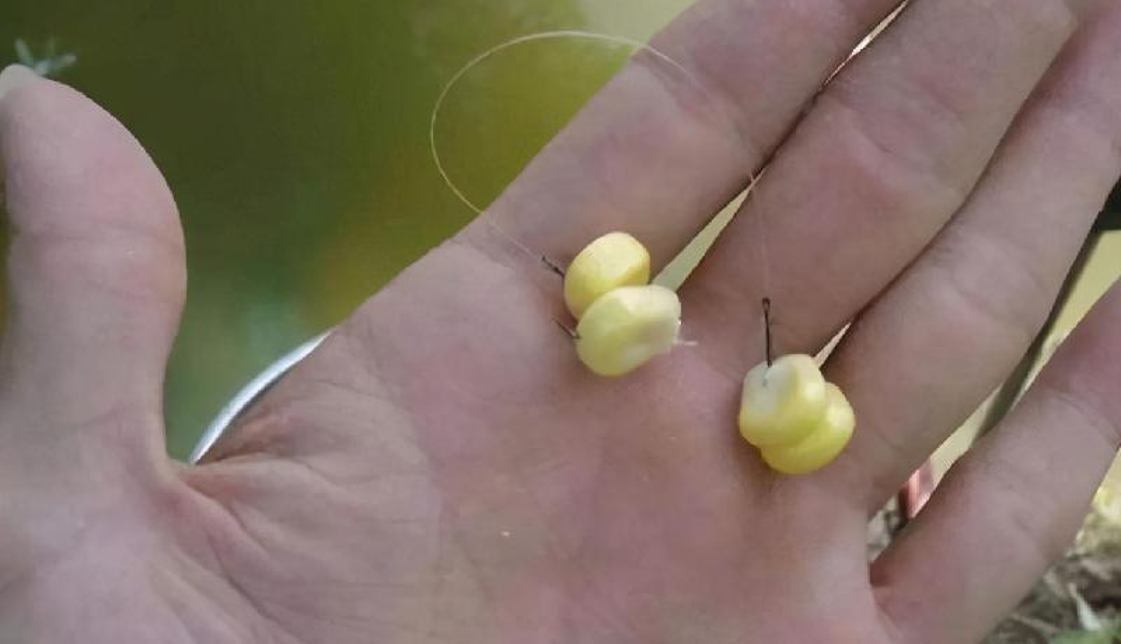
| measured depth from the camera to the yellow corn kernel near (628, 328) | 215 mm |
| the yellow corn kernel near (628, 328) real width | 9 mm |
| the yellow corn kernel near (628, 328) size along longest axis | 12 mm |
